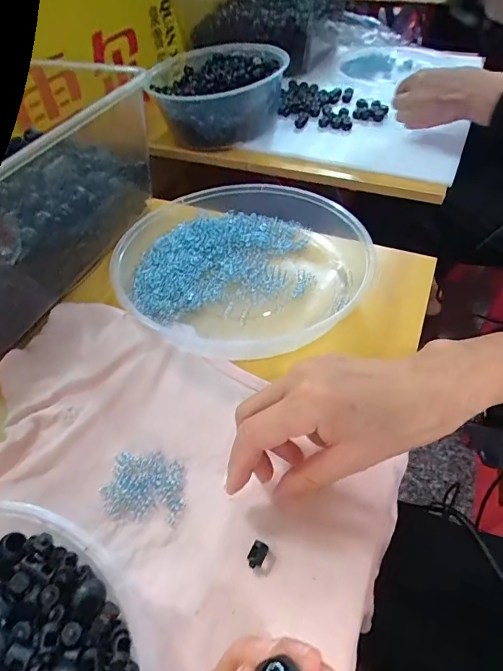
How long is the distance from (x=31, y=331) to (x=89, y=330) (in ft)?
0.18

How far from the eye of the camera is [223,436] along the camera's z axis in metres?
0.29

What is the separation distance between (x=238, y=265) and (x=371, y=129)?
42.8cm

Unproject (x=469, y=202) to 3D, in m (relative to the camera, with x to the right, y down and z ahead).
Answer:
(0.310, -0.189, 0.573)

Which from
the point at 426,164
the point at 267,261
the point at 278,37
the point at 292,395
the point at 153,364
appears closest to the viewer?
the point at 292,395

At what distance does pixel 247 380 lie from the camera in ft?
1.06

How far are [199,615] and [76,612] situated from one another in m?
0.07

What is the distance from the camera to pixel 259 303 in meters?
0.37

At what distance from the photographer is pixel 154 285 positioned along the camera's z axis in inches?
14.79

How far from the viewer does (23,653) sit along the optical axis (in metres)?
0.20

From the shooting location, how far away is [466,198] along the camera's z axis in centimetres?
57.1

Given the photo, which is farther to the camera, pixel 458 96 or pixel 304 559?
pixel 458 96

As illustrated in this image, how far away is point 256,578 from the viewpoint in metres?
0.24

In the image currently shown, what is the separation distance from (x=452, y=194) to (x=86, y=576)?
1.955 feet

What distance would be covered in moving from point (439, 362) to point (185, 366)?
7.46 inches

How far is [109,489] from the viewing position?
270 millimetres

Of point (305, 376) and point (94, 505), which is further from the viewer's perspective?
point (94, 505)

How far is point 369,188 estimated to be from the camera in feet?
1.94

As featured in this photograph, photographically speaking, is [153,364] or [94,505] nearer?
[94,505]

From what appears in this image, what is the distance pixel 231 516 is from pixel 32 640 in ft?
0.39

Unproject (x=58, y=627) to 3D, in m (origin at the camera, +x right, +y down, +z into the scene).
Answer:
(-0.100, 0.150, 0.208)

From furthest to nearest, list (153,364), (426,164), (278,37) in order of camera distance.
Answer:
(278,37) → (426,164) → (153,364)

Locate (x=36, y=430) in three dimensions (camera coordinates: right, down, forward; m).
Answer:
(-0.160, 0.070, 0.299)
